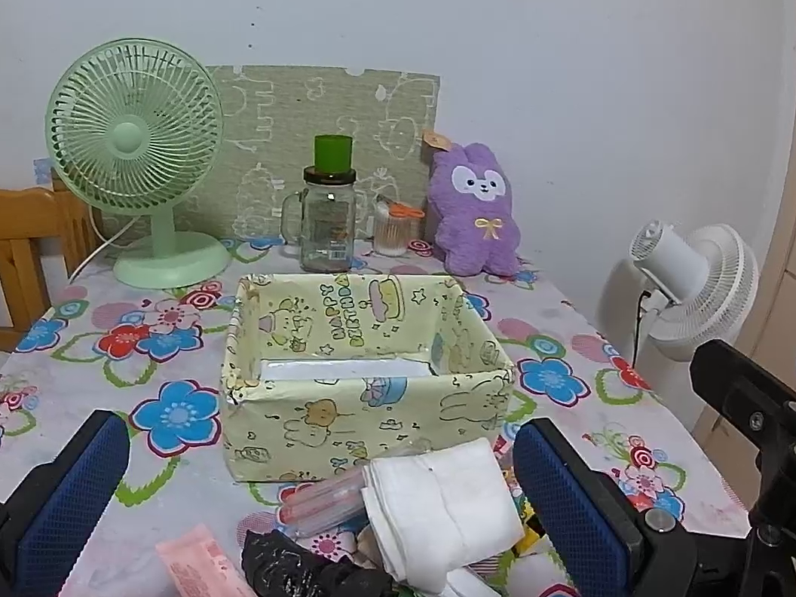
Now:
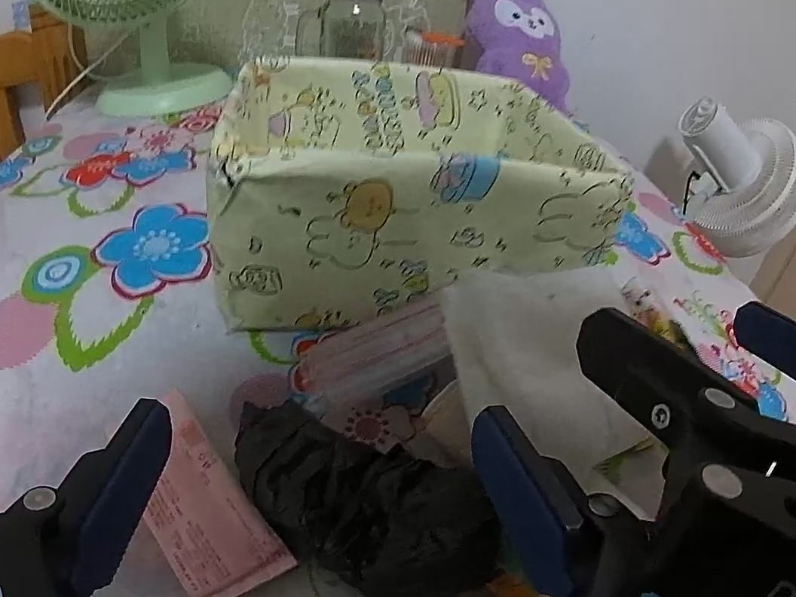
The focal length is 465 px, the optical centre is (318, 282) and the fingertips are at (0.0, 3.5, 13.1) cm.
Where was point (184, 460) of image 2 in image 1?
[209, 565]
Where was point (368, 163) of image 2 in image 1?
[320, 389]
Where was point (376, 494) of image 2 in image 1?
[325, 587]
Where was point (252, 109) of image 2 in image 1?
[247, 323]
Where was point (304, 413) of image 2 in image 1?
[283, 539]
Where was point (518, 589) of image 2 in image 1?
out of view
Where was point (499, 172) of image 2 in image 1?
[407, 386]
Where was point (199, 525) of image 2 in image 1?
out of view
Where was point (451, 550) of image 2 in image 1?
out of view
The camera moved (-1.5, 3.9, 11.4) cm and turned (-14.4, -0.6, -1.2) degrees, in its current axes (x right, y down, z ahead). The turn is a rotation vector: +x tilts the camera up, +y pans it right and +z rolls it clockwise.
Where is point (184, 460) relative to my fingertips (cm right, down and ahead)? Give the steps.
In image 1: (209, 565)
Lens distortion: too large to triangulate
Depth: about 16.6 cm
Right of the camera: about -5.2 cm
Down from the camera: about 6.9 cm
From the fingertips = (right, down, depth) - fingertips = (-5.2, 6.9, 16.6) - (0.0, 3.5, 13.1) = (-5.2, 3.4, 3.5) cm
Between the fingers? no
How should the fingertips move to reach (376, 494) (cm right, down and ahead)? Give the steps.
In image 1: (325, 587)
Lens distortion: too large to triangulate
Depth: about 13.3 cm
Right of the camera: about 1.8 cm
Down from the camera: about 6.6 cm
From the fingertips = (right, down, depth) - fingertips = (1.8, 6.6, 13.3) - (0.0, 3.5, 13.1) = (1.8, 3.1, 0.2) cm
Between the fingers? no
